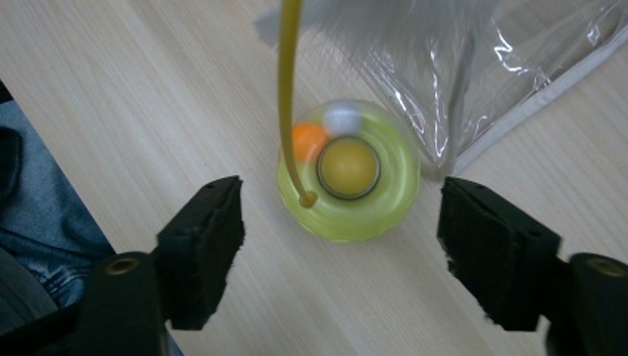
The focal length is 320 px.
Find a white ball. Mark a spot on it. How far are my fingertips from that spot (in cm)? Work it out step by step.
Where the fingertips would meet: pixel (338, 196), depth ~ 11.2 cm
White ball: pixel (341, 117), depth ~ 18.9 cm
Ahead = object depth - fingertip depth = 18.9 - 11.2 = 7.7 cm
Right of the fingertips ~ 0.8 cm
Down from the fingertips ~ -4.1 cm
Straight-line distance = sqrt(ahead**2 + right**2 + down**2) = sqrt(7.7**2 + 0.8**2 + (-4.1)**2) = 8.8 cm
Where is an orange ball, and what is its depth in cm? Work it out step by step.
Location: (307, 137)
Opposite edges: (310, 123), (310, 162)
Span in pixels = 162 - 123 = 39 px
True span ~ 2.3 cm
Distance from the camera = focal length * true span / span in pixels = 320 * 2.3 / 39 = 18.9 cm
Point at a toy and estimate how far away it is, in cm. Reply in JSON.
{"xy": [348, 171], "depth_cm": 18.0}
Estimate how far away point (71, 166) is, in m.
0.253
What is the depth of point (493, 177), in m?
0.236
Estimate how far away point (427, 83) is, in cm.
24.1
